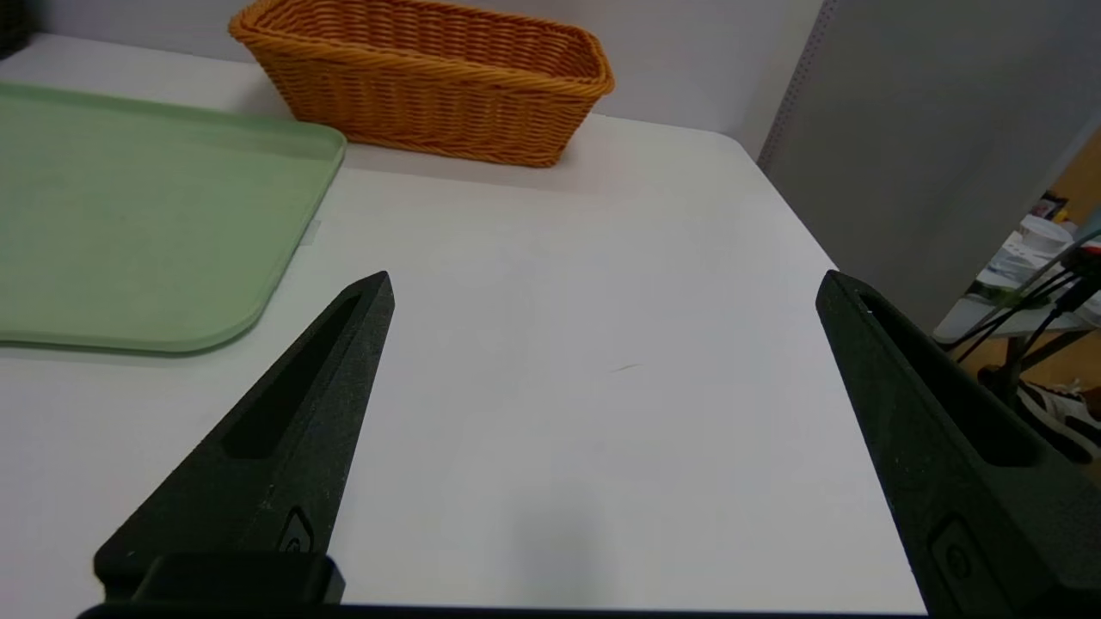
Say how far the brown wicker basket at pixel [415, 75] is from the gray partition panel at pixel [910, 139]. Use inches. 24.4
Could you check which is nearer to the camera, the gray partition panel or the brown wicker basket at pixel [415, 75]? brown wicker basket
